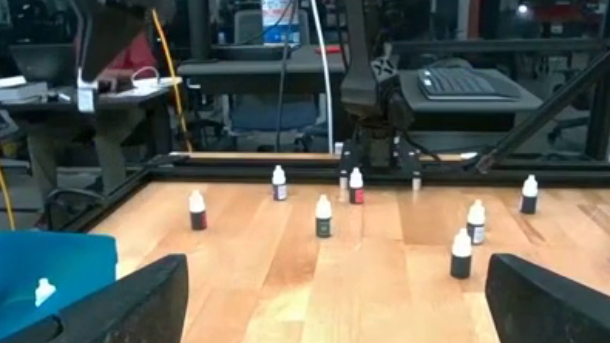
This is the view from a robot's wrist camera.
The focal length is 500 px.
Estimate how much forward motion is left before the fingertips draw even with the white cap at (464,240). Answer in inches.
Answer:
approximately 14 inches
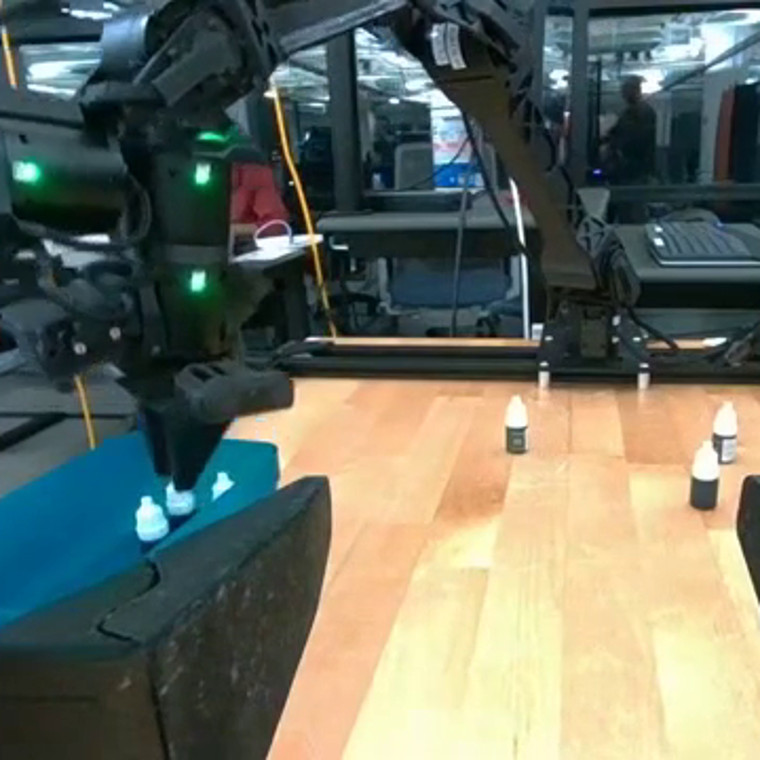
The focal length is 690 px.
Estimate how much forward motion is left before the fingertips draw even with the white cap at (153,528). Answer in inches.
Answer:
approximately 10 inches
